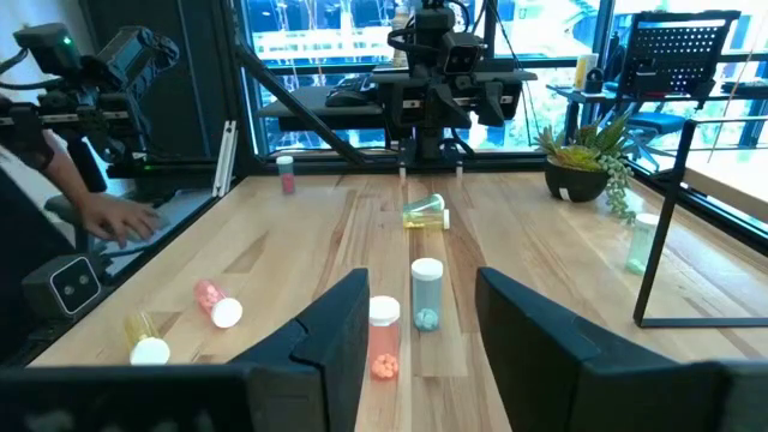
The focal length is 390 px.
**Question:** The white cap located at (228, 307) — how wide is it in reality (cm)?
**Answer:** About 2.6 cm

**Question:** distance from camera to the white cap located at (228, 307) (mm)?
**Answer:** About 356 mm

